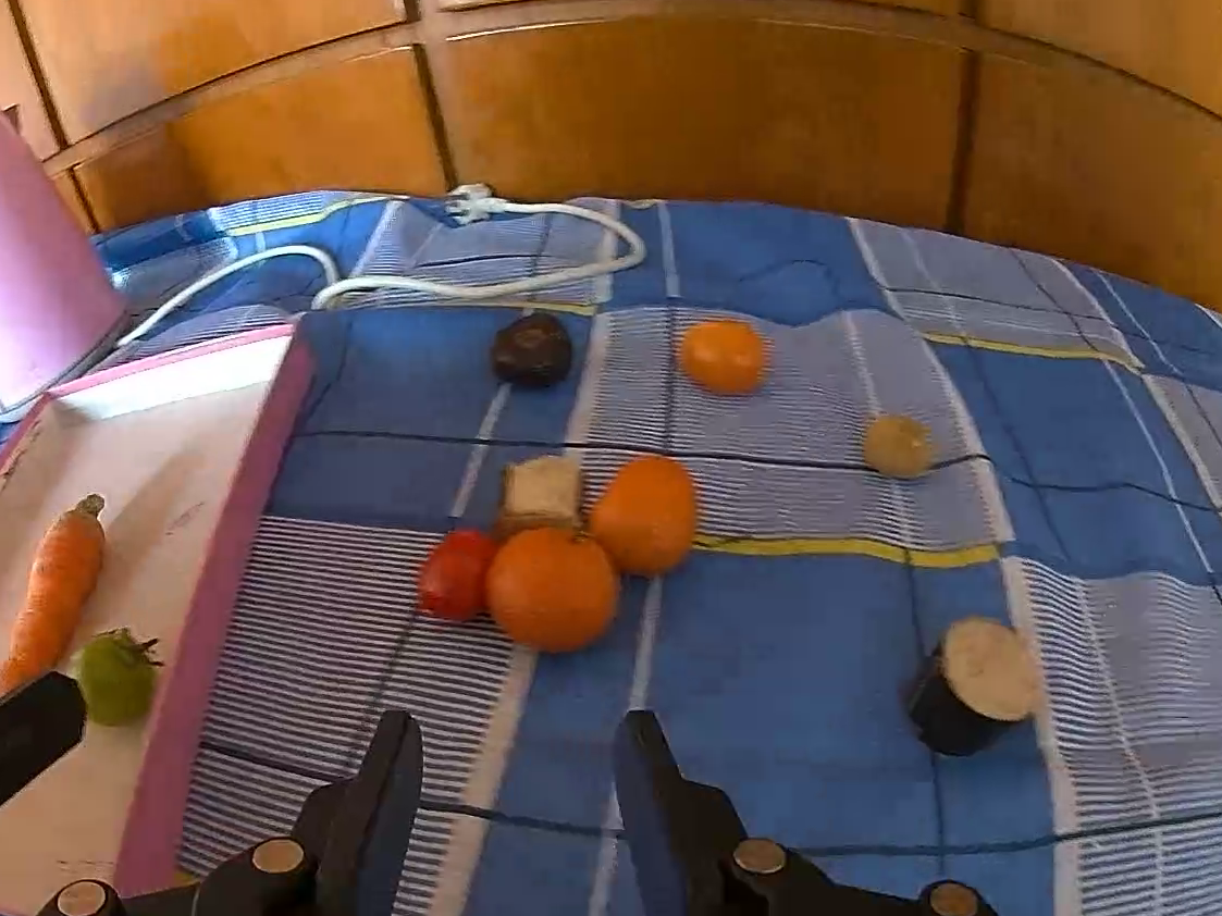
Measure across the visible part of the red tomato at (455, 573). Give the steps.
Physical size ≈ 2.9 cm
Edges: (448, 621), (462, 530)
Apparent size = sqrt((462 - 448)^2 + (621 - 530)^2) = 92 px
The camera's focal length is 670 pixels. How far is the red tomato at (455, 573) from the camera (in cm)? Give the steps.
Depth = focal length * physical size / apparent size = 670 * 2.9 / 92 = 21.1 cm
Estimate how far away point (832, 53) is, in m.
0.316
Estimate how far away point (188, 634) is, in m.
0.194
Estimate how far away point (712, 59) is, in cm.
34.4
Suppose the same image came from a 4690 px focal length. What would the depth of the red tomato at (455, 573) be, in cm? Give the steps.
Depth = focal length * physical size / apparent size = 4690 * 2.9 / 92 = 147.8 cm
